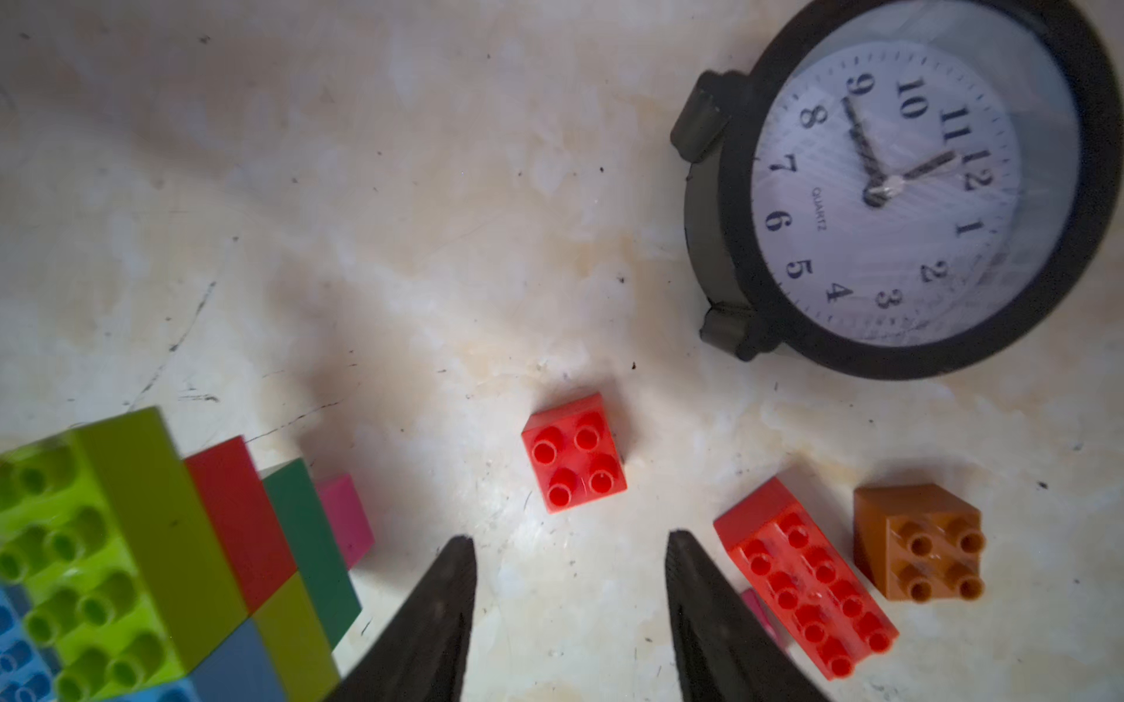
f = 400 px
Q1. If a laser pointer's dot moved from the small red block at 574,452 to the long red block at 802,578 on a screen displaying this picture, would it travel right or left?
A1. right

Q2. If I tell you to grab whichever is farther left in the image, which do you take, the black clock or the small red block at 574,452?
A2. the small red block

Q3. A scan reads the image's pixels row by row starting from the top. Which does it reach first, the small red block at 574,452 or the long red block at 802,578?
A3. the small red block

